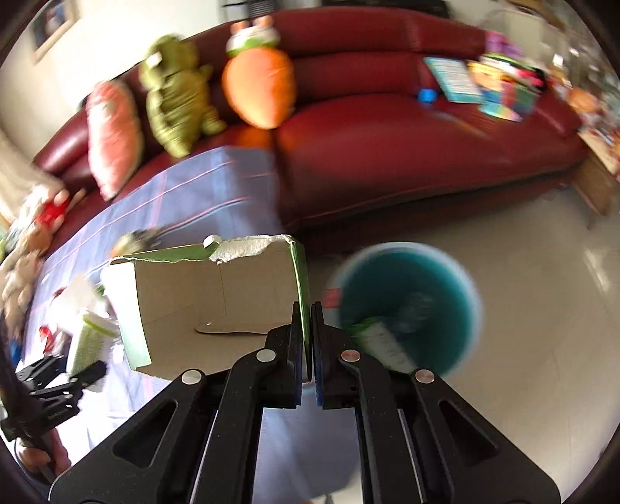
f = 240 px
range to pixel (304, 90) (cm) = 78.9
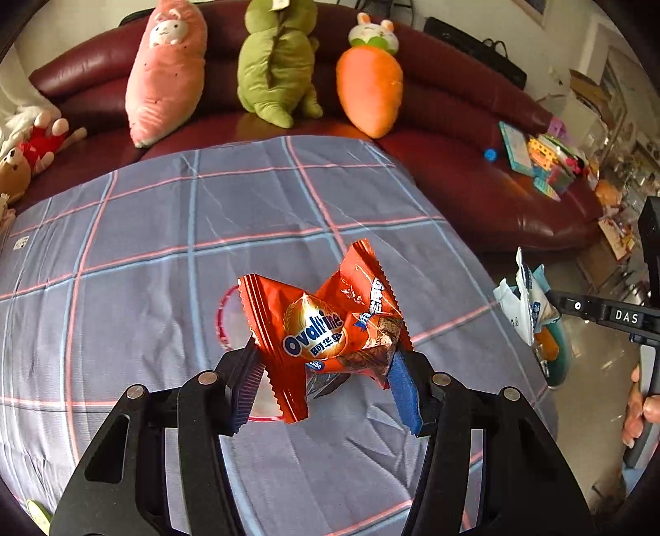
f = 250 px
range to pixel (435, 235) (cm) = 34.4
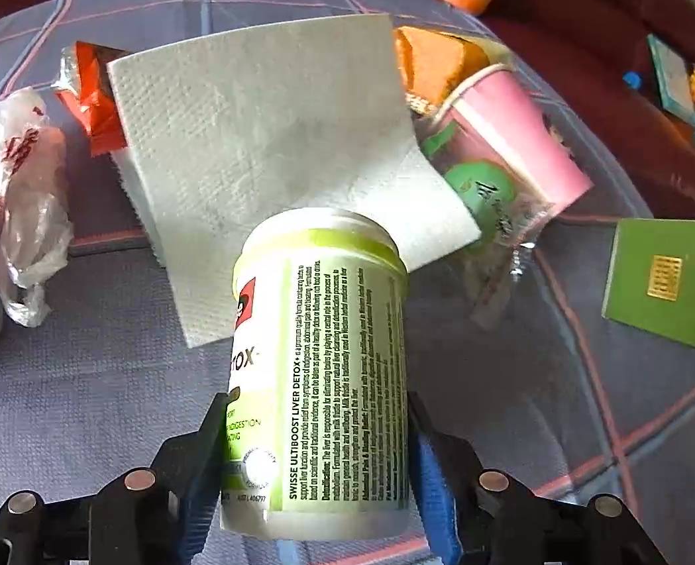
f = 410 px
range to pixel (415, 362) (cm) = 16.8
